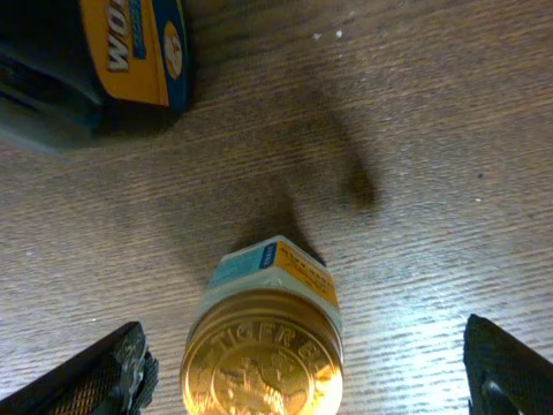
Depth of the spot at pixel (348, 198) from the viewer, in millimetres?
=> 127 millimetres
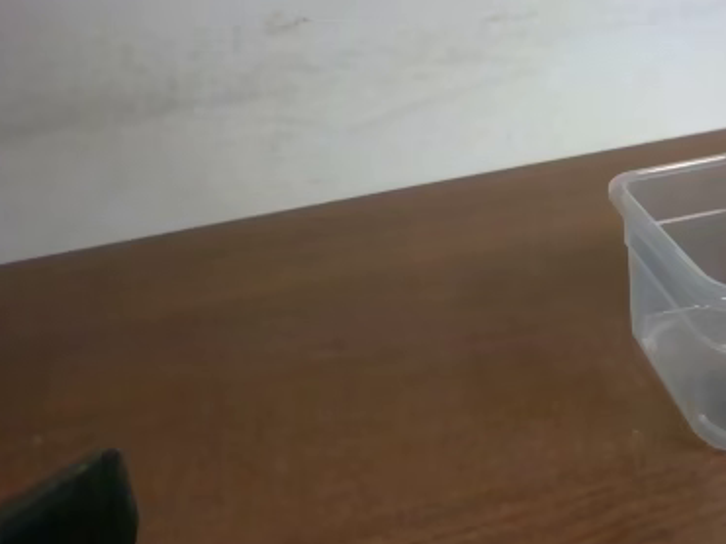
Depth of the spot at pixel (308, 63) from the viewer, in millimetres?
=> 575 millimetres
